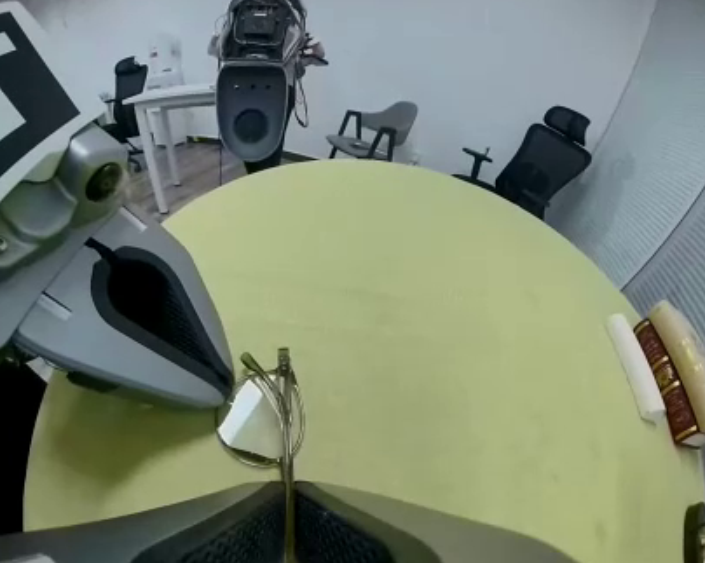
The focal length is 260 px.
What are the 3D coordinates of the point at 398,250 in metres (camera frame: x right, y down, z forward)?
(0.052, -0.036, 0.311)

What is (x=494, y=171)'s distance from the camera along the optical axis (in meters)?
2.034

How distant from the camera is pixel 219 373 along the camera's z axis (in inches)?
4.71

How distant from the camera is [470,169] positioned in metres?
2.119

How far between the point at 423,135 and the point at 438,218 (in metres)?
2.071

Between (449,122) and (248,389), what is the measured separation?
2402mm

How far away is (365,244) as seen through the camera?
301mm

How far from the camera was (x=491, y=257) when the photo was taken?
372mm

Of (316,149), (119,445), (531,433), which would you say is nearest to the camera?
(119,445)

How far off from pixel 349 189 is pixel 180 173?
2.427 meters

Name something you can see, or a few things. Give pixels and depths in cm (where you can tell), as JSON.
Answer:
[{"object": "glasses", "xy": [290, 522]}, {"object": "lenses", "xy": [262, 415], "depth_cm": 13.3}]

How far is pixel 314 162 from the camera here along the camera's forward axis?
1.583ft

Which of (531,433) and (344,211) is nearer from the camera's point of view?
(531,433)

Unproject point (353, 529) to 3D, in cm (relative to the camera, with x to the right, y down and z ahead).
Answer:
(0.4, 6.7, 5.4)

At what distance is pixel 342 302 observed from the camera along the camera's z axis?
0.224 meters

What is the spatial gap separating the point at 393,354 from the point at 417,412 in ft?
0.153

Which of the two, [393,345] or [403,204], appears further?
[403,204]

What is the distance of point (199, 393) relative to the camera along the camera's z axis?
0.102m
